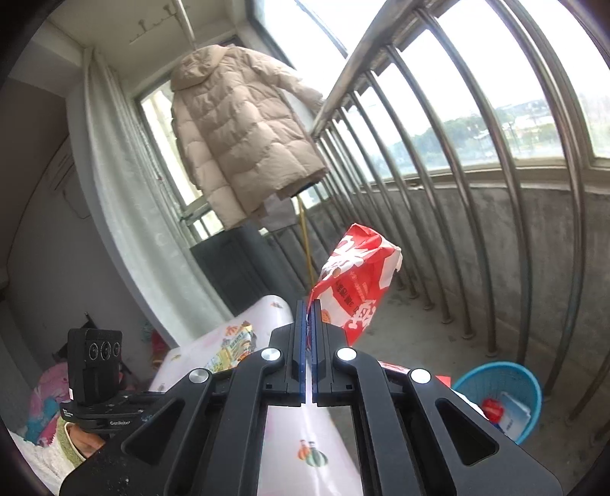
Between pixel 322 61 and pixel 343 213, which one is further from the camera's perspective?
pixel 343 213

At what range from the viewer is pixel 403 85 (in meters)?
0.46

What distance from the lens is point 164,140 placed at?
5.033ft

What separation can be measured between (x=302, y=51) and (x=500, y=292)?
1.56 meters

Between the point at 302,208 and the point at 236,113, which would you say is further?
the point at 302,208

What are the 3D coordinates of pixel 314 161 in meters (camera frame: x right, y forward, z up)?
(0.014, 0.925, 0.367)

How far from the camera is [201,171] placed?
0.89 m

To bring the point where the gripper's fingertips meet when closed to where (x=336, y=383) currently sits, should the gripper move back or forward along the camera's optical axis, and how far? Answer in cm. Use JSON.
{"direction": "back", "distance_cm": 6.3}

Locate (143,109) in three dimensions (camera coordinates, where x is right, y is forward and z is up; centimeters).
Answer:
(-141.9, 132.6, 119.3)

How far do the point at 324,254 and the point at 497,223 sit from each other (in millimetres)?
1394

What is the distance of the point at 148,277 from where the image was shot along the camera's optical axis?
36.72 inches

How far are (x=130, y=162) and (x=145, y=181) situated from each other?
0.484 feet

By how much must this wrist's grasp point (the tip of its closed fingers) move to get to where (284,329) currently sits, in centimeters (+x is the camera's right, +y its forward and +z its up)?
(-1.2, -3.4, 0.3)

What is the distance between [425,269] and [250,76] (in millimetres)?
1193

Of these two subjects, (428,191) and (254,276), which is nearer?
(428,191)

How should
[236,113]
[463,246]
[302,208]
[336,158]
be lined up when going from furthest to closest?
[302,208] → [336,158] → [236,113] → [463,246]

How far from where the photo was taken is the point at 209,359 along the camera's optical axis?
59.0 cm

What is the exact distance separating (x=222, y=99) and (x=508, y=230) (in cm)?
114.0

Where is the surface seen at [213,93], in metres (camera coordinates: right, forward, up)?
(-0.428, 0.792, 0.689)

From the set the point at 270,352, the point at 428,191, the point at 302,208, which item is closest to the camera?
the point at 270,352

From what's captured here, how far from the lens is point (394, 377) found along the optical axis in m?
0.07

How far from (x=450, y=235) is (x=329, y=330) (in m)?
0.65

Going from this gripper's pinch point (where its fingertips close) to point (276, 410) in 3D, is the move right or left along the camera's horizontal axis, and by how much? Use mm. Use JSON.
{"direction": "left", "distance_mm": 58}

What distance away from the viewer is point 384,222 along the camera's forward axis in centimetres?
104.1

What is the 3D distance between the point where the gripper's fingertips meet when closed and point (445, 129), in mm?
557

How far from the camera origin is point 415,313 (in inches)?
39.28

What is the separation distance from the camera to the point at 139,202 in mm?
921
